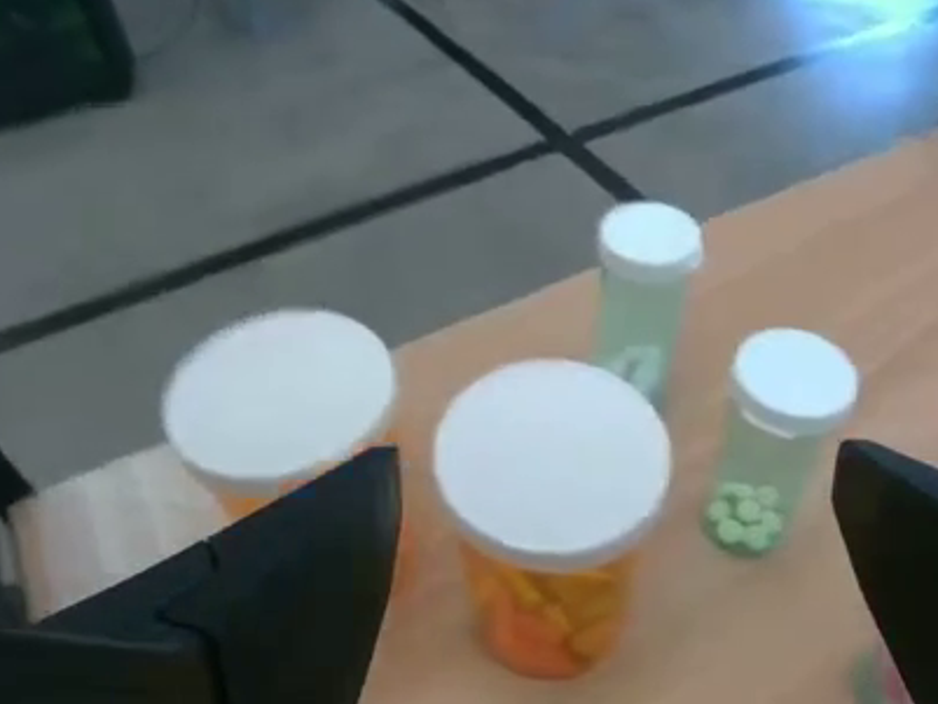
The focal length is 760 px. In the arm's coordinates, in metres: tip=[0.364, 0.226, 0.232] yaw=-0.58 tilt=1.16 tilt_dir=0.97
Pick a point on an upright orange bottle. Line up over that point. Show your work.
Upright orange bottle: pixel (546, 520)
Where the gripper would land: (599, 586)
Offset right in the image ≈ -0.010 m
Offset up in the image ≈ 0.009 m
Image right, in the arm's axes = (cos(yaw), sin(yaw)) = (cos(-0.58), sin(-0.58)) = (0.836, -0.548)
Image up, in the arm's axes = (-sin(yaw), cos(yaw)) = (0.548, 0.836)
Move = offset right · image right + offset up · image up = -0.010 · (0.836, -0.548) + 0.009 · (0.548, 0.836) = (-0.003, 0.013) m
Target = tip + move = (0.364, 0.226) + (-0.003, 0.013) = (0.361, 0.239) m
Distance to move = √((-0.003)² + 0.013²) = 0.013 m
Lined up to begin with (within 0.02 m)? 0.013 < 0.02, so yes
